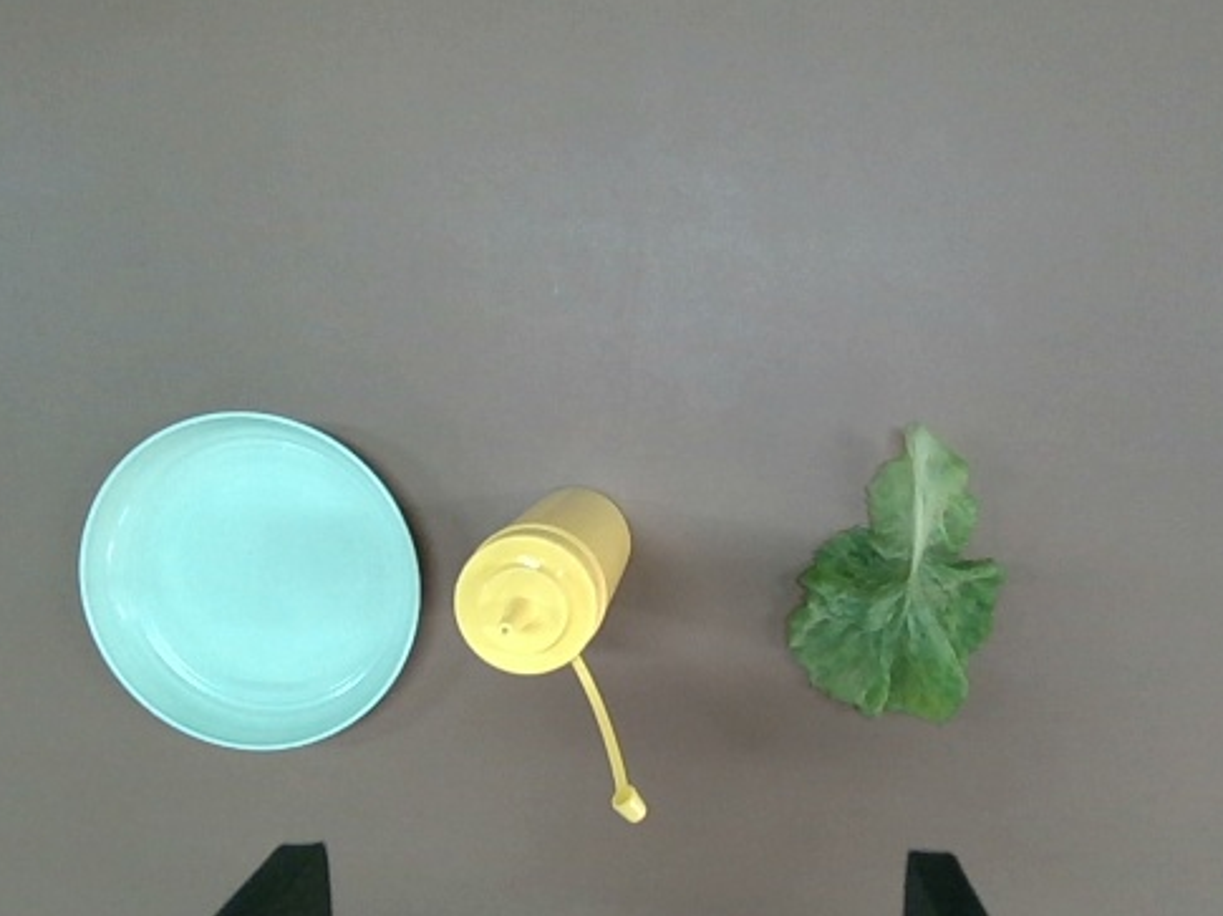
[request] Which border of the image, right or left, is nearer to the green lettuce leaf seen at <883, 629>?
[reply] right
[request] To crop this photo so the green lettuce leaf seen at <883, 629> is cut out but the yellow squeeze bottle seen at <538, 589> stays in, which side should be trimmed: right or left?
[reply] right
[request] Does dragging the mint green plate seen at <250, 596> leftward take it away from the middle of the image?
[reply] yes
